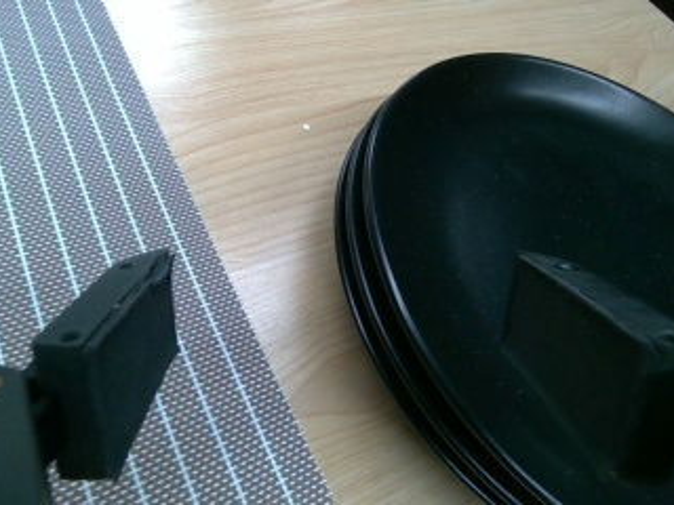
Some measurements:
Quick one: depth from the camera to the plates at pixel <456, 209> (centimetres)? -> 18.1 cm
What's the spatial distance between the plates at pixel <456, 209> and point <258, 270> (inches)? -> 3.2 in
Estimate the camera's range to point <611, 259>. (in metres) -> 0.202 m
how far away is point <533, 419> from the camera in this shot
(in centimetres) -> 12.9 cm
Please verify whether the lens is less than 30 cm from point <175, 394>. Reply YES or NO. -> YES
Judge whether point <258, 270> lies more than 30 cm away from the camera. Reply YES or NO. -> NO
